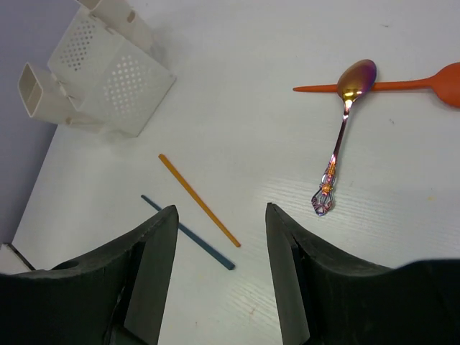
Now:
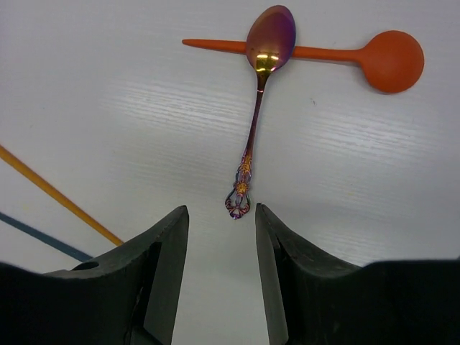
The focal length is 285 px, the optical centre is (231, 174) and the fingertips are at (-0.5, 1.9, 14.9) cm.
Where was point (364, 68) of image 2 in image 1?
[436, 91]
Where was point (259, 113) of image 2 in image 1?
[345, 131]
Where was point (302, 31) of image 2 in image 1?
[383, 74]
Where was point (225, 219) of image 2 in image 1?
[311, 216]
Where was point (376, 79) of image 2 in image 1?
[450, 98]
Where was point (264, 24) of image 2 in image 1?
[352, 71]
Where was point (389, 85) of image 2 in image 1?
out of view
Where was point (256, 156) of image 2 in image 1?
[341, 164]
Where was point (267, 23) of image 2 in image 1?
[353, 70]
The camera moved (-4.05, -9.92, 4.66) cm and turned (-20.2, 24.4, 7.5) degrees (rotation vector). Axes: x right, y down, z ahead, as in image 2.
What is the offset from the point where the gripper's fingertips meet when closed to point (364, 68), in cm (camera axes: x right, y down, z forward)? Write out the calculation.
Match in image 1: (436, 91)
Lens distortion: small
Without the rotation = (436, 91) rotated by (20.2, -24.4, -7.5) degrees = (289, -27)
Parallax in y = -27 - 68 = -95 px
Pixels from centre = -27 - 174 = -201 px
Depth = (focal length * move down - pixels from centre * move ahead) / parallax = (285 * (-9.92) - (-201) * 4.66) / (-95) = (-2827.2 - (-936.66)) / (-95) = -1890.54 / (-95) = 19.9 cm
Right of the camera ~ 9.4 cm
Down from the camera ~ -7.5 cm
From the fingertips = (right, down, depth) - fingertips = (9.4, -7.5, 19.9) - (-0.5, 1.9, 14.9) = (9.9, -9.4, 5.0) cm
Is that point where the fingertips would close? no
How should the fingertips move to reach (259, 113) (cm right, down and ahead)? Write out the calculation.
Match in image 1: (345, 131)
Lens distortion: small
Without the rotation = (345, 131) rotated by (20.2, -24.4, -7.5) degrees = (209, 16)
Parallax in y = 16 - 113 = -97 px
Pixels from centre = 16 - 174 = -158 px
Depth = (focal length * move down - pixels from centre * move ahead) / parallax = (285 * (-9.92) - (-158) * 4.66) / (-97) = (-2827.2 - (-736.28)) / (-97) = -2090.92 / (-97) = 21.6 cm
Right of the camera = (x - centre x) * depth / focal length = (259 - 231) * 21.6 / 285 = 2.1 cm
Down from the camera = (y - centre y) * depth / focal length = (113 - 174) * 21.6 / 285 = -4.6 cm
From the fingertips = (right, down, depth) - fingertips = (2.1, -4.6, 21.6) - (-0.5, 1.9, 14.9) = (2.6, -6.5, 6.7) cm
Is that point where the fingertips would close? no
